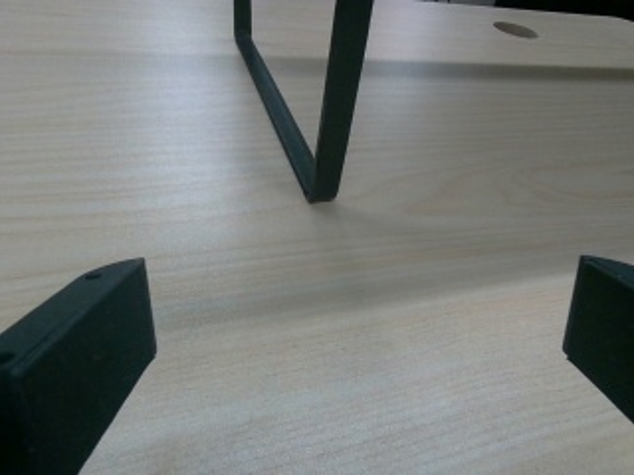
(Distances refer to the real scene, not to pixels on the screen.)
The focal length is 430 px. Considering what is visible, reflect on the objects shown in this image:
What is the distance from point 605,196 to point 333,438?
27.4cm

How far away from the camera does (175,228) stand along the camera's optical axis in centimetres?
22.4

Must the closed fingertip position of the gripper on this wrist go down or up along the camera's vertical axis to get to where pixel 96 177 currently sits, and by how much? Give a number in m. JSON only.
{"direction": "up", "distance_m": 0.042}

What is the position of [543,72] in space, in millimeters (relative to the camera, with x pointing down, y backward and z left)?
(-190, -486, -260)

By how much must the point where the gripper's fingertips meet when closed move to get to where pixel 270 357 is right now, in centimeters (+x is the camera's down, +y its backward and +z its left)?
(4.2, -6.4, 3.0)

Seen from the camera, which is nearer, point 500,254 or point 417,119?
point 500,254

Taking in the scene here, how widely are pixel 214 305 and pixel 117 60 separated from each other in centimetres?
26.6

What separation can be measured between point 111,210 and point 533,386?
0.222 meters

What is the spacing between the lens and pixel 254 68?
368 millimetres

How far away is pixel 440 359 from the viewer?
0.189 m

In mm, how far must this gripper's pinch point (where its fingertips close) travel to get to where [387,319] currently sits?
95

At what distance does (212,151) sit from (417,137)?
15.5 cm

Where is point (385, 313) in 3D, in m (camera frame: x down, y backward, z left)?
(0.036, -0.203, -0.032)

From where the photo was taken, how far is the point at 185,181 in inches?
9.97

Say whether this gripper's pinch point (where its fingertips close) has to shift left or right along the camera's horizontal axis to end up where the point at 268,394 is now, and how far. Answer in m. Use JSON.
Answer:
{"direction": "left", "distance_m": 0.030}

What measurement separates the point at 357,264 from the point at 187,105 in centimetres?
18.5

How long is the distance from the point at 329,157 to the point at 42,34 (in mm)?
304

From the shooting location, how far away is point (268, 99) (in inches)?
13.06

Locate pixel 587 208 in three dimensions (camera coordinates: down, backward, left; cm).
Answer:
(-2.0, -29.3, -18.7)

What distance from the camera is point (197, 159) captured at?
10.67 inches

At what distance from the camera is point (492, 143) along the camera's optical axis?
342 millimetres

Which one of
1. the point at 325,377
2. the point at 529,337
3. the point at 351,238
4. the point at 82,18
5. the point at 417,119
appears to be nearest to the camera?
the point at 325,377

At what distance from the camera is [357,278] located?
0.217m

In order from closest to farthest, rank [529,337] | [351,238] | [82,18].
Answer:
[529,337] → [351,238] → [82,18]

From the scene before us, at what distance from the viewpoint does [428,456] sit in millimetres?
157

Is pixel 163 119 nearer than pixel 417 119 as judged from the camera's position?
Yes

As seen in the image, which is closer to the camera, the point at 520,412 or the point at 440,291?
the point at 520,412
